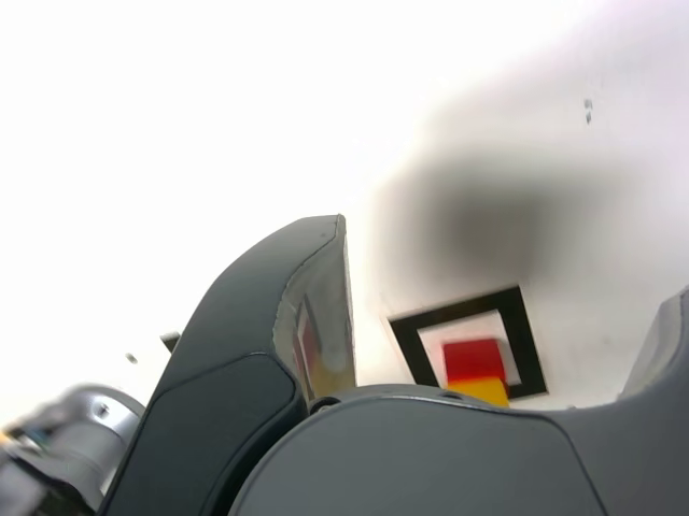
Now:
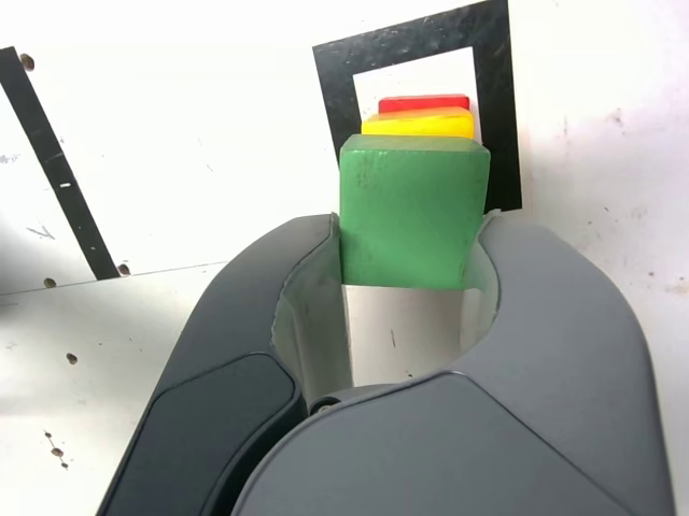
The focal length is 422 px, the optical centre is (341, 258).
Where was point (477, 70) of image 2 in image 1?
[504, 320]
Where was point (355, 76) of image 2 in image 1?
[418, 330]
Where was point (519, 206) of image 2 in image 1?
[545, 392]
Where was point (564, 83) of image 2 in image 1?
[566, 323]
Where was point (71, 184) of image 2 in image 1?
hidden
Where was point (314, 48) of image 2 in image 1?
[388, 318]
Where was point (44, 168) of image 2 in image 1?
hidden
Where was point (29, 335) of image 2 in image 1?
hidden
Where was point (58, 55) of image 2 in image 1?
hidden
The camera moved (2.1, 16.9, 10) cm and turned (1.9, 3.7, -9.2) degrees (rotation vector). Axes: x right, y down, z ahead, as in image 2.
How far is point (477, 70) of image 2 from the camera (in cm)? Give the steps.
Match in image 1: (504, 320)
Lens distortion: small
Corrected for the turn = (504, 320) rotated by (-1.9, -3.7, 9.2) degrees = (462, 356)
Shift in y = 356 - 70 = 286 px
Pixels from centre = 356 - 258 = 98 px
Depth = (focal length × move down - pixels from centre × move ahead) / shift = (422 × 16.9 - 98 × 10) / 286 = (7131.8 - 980) / 286 = 6151.8 / 286 = 21.5 cm
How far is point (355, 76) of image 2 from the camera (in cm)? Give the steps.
Match in image 1: (418, 330)
Lens distortion: small
Corrected for the turn = (418, 330) rotated by (-1.9, -3.7, 9.2) degrees = (377, 353)
Shift in y = 353 - 76 = 277 px
Pixels from centre = 353 - 258 = 95 px
Depth = (focal length × move down - pixels from centre × move ahead) / shift = (422 × 16.9 - 95 × 10) / 277 = (7131.8 - 950) / 277 = 6181.8 / 277 = 22.3 cm
